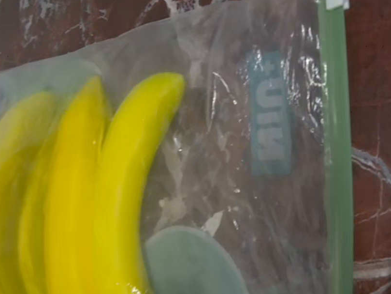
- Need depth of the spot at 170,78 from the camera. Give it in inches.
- Maybe 8.4 in.
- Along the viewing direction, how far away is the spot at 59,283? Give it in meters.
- About 0.230 m from the camera.
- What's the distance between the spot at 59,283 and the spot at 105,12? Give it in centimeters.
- Straight line: 18.5 cm.
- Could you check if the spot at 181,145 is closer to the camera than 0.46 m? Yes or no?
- yes
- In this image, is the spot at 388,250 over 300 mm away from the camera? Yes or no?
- no
